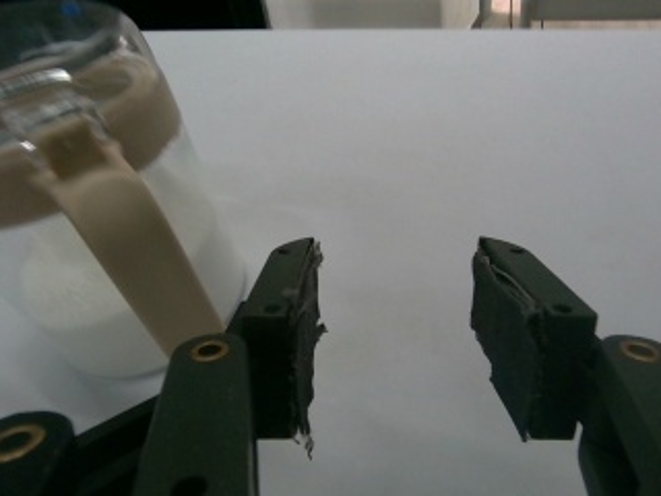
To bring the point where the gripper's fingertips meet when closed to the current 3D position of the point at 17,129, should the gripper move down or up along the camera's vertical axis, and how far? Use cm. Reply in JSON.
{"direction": "up", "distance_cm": 3.2}

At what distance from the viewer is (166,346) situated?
12.2 centimetres

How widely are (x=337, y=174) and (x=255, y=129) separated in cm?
9.1

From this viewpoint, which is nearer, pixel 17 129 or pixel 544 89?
pixel 17 129

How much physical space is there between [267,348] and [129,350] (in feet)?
0.36

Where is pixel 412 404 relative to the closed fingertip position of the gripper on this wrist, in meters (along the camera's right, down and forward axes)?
(0.011, 0.045, 0.036)

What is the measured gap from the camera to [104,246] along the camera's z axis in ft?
0.35

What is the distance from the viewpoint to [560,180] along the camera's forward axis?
0.22 meters

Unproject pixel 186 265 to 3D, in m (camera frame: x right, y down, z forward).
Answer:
(-0.037, 0.005, 0.118)

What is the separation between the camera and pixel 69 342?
0.528 feet

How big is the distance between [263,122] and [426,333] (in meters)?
0.21

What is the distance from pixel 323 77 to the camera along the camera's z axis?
363 millimetres

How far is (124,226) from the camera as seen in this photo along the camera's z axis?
4.18 inches

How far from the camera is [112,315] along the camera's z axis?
0.15 meters

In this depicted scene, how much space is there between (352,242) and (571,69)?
0.732ft

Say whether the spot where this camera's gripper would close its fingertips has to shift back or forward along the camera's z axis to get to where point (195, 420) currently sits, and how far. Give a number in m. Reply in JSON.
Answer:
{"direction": "back", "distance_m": 0.054}

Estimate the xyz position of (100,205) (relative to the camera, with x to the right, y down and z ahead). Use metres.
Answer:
(-0.051, -0.010, 0.104)

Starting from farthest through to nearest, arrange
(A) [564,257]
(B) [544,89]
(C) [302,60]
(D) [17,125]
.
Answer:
(C) [302,60], (B) [544,89], (A) [564,257], (D) [17,125]

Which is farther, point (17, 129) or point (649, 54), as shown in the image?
point (649, 54)

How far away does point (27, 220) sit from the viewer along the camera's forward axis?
0.12m

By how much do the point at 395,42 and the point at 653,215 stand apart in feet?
0.92

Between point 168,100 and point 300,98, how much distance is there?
21.1cm

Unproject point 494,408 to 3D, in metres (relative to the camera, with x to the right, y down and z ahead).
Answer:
(0.053, 0.052, 0.141)

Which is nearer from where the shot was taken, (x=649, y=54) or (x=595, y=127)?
(x=595, y=127)

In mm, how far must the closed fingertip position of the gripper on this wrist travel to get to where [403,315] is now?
67

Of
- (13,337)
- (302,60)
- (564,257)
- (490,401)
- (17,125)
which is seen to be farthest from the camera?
(302,60)

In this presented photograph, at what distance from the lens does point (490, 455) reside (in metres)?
0.13
